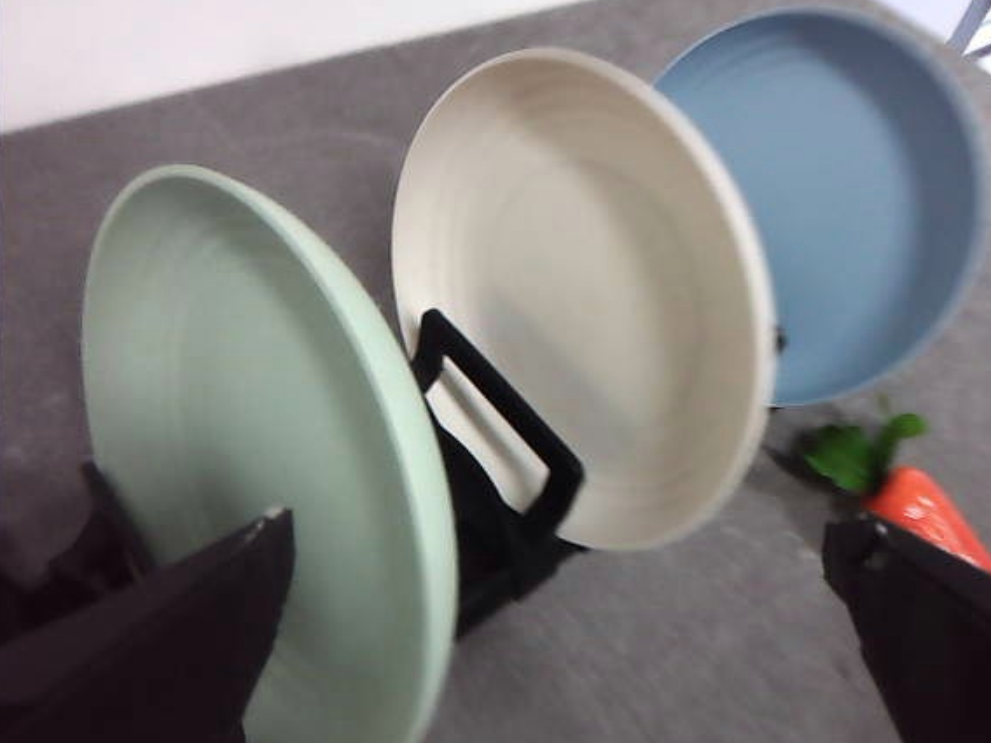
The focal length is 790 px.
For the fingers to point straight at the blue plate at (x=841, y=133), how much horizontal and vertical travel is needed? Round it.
Right: 0.14 m; up: 0.04 m

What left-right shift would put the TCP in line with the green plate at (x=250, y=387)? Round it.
Left: 0.11 m

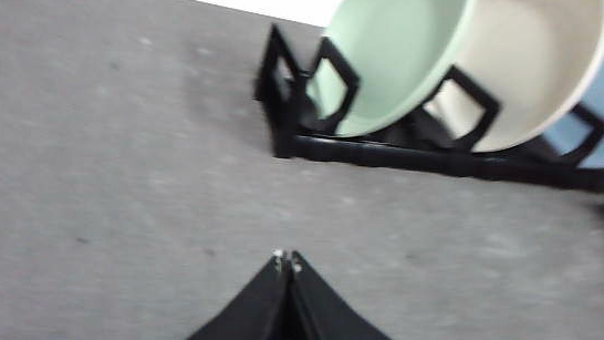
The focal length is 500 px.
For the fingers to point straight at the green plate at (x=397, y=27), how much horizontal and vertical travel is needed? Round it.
Right: 0.10 m; up: 0.03 m

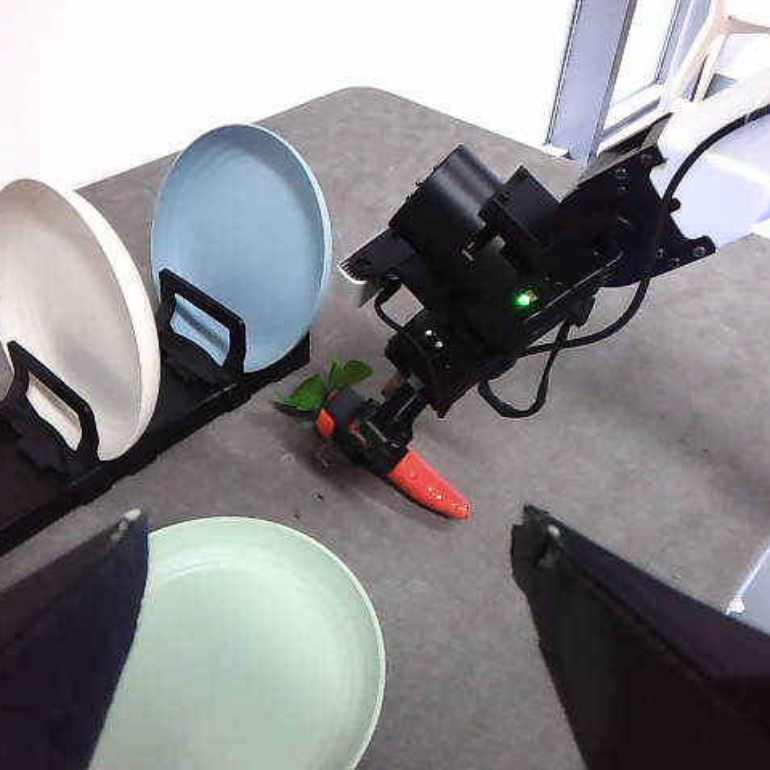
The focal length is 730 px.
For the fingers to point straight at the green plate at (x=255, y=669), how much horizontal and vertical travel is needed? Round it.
Left: 0.05 m; down: 0.24 m

